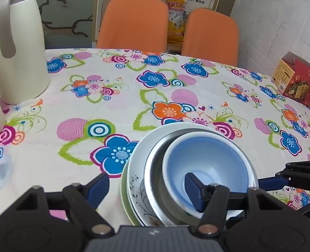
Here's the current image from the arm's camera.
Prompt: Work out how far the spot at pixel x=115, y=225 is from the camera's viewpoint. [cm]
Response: The depth is 19.7 cm.

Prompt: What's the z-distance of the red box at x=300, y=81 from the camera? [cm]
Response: About 51.6 cm from the camera.

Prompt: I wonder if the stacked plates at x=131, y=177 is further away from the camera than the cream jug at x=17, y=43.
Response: nope

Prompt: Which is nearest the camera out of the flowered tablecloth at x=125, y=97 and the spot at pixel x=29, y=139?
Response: That's the spot at pixel x=29, y=139.

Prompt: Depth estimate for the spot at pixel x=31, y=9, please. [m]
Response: It's 0.222 m away.

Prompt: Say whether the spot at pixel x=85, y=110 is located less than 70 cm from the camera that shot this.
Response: yep

